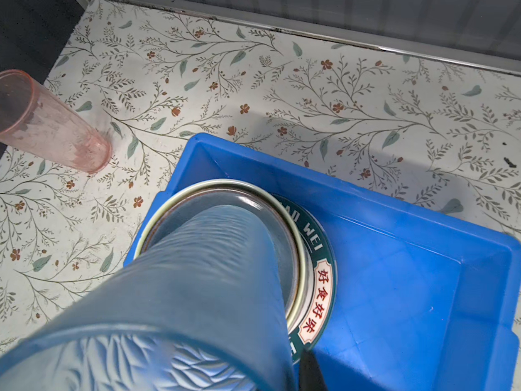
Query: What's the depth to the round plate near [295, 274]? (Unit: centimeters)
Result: 23.7
